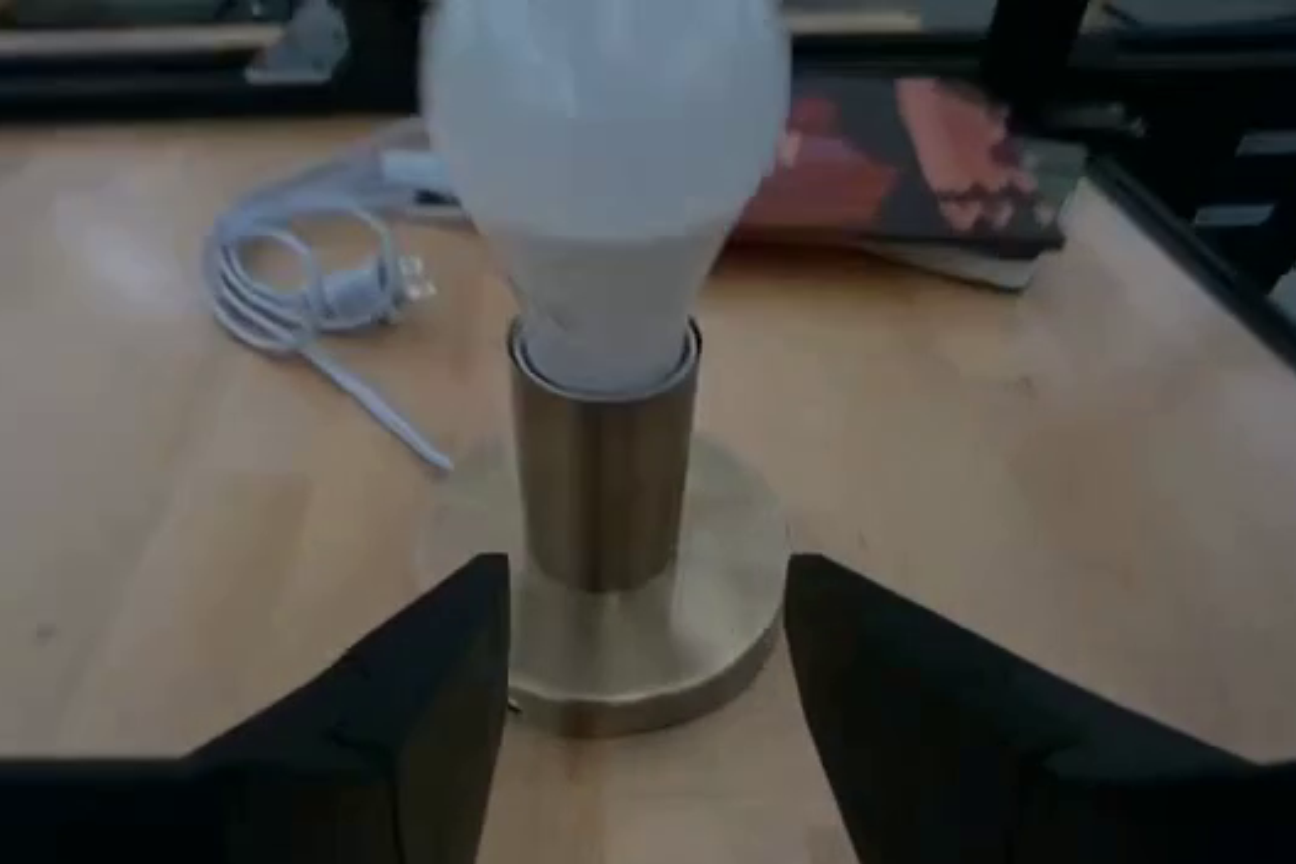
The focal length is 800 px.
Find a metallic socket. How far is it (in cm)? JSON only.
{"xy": [602, 443], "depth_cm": 16.3}
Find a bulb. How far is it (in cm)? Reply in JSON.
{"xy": [607, 101], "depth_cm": 11.3}
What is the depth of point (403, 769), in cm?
6.1
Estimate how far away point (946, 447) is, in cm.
25.0
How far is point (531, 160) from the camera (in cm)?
11.7
